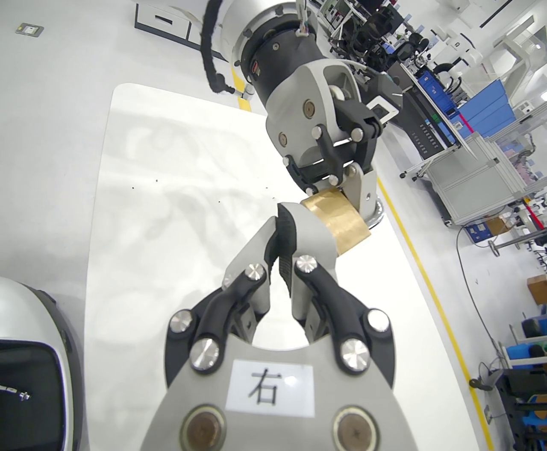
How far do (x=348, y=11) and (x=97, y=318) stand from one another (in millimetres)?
5641

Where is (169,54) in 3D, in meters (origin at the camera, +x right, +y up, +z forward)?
(-0.895, 1.303, 1.565)

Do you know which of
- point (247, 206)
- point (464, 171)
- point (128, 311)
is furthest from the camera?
point (464, 171)

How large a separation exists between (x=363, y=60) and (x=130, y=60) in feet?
14.671

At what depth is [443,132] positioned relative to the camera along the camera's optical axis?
8.189 feet

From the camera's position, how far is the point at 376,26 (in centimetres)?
340.3

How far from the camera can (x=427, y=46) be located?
3.129 m

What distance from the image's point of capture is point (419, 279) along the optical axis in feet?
5.821

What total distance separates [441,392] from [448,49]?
14.945 feet

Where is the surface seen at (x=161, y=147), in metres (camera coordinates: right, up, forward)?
(-0.190, 0.108, 0.322)

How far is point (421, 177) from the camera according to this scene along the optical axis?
302.0cm

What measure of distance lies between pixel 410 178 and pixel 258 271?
333.0 centimetres

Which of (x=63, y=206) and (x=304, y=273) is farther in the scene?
(x=63, y=206)

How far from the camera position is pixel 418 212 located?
94.88 inches

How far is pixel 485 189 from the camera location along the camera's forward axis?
239.7 cm

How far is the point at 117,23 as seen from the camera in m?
1.410

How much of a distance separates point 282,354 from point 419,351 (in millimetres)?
483

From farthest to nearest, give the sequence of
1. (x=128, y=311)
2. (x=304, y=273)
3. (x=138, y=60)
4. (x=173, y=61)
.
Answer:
(x=173, y=61) > (x=138, y=60) > (x=128, y=311) > (x=304, y=273)

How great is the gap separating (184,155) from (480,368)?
2786 mm

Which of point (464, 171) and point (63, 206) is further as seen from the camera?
point (464, 171)

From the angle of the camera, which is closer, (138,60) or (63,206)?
(63,206)

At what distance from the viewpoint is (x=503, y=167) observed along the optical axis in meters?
2.231

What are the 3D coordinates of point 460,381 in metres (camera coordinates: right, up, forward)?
(1.403, -1.305, 1.405)
